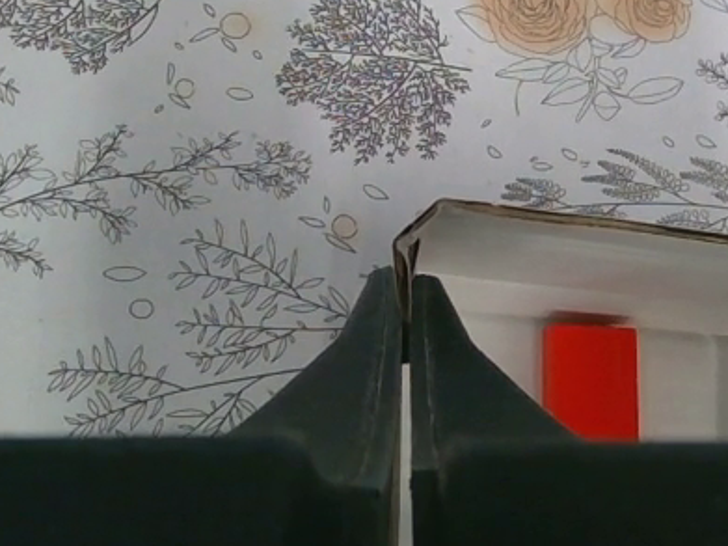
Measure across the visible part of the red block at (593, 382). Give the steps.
Actual size ≈ 2.7 cm
Endpoints: (542, 382), (637, 382)
Size in the image = 637 - 542 = 95 px
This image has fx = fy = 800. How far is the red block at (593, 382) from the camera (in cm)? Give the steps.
Depth = focal length · actual size / size in the image = 800 · 2.7 / 95 = 22.7 cm
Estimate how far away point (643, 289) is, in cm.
21.1
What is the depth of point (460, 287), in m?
0.23
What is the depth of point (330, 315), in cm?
23.4
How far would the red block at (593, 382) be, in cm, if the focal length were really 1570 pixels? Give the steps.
Depth = focal length · actual size / size in the image = 1570 · 2.7 / 95 = 44.6 cm
